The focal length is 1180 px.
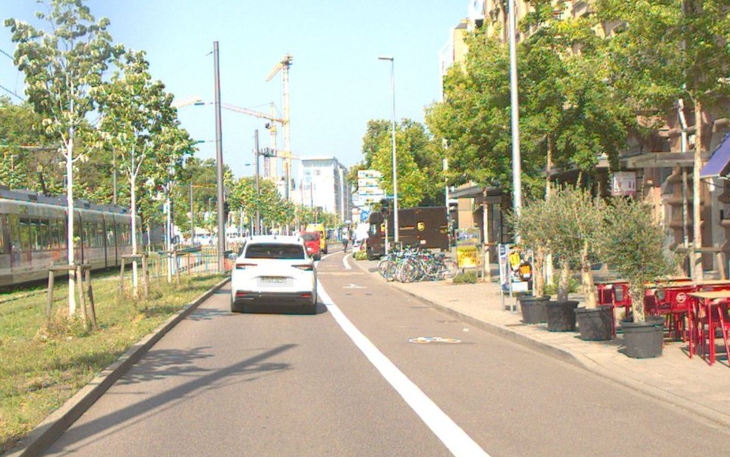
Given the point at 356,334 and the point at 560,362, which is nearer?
the point at 560,362

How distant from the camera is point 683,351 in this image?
1498 centimetres

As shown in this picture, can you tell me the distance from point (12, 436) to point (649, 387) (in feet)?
22.0

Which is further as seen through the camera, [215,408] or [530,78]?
[530,78]

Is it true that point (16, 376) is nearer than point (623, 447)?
No

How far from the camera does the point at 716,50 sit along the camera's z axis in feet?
61.1

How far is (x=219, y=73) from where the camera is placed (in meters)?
52.4

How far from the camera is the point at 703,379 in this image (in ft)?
41.8

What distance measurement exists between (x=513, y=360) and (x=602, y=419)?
16.8 ft

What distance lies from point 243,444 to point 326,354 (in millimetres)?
7260

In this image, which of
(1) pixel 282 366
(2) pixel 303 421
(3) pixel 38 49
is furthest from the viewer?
(3) pixel 38 49

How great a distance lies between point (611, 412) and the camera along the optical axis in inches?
428

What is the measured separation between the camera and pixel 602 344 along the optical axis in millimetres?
15956

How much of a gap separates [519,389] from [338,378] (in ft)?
7.06

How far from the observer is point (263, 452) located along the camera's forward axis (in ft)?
28.2

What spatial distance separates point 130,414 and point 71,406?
60 cm

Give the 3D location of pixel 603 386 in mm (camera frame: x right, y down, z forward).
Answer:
(2527, 1601, 12789)

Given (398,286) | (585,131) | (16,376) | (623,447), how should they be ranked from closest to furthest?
(623,447) → (16,376) → (585,131) → (398,286)

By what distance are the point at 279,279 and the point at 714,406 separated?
45.8 ft

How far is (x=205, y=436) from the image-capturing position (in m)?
9.20

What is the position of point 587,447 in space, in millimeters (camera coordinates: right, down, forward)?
(1673, 1570, 9080)

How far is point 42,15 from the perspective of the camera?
1856 centimetres

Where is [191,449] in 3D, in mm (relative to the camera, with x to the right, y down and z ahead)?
(-1283, 1555, 8688)
